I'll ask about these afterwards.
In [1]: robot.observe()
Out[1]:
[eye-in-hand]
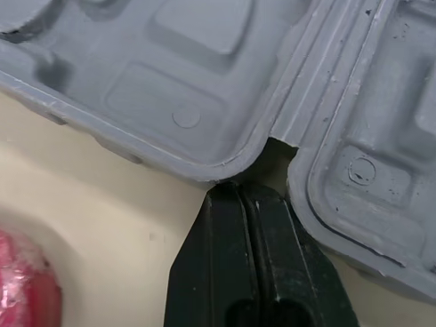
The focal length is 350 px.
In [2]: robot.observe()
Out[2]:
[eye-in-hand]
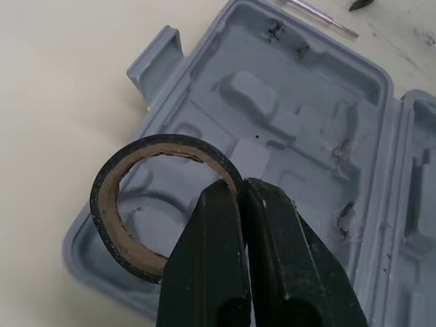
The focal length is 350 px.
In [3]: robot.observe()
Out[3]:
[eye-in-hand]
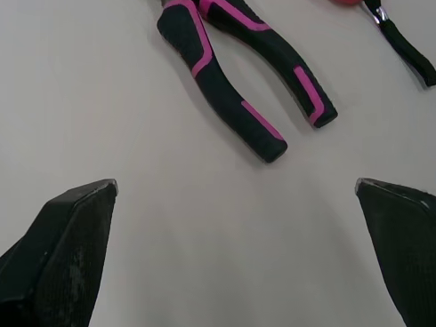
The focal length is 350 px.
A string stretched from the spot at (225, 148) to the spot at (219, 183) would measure 18 millimetres.
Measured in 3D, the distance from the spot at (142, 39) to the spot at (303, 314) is 159 millimetres.
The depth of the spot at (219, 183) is 170 millimetres.
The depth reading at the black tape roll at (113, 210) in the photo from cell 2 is 92 millimetres.
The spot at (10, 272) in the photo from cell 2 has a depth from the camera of 130 millimetres.
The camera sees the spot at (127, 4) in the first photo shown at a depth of 111 millimetres.
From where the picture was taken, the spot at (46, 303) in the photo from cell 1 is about 87 millimetres away.
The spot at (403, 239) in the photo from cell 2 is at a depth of 183 millimetres.
